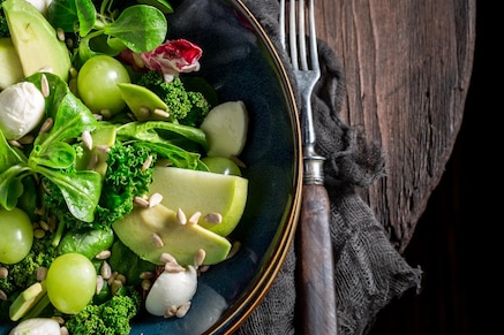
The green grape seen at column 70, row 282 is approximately 0.021 meters in width.
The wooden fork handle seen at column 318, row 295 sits 0.500 meters from the camera.
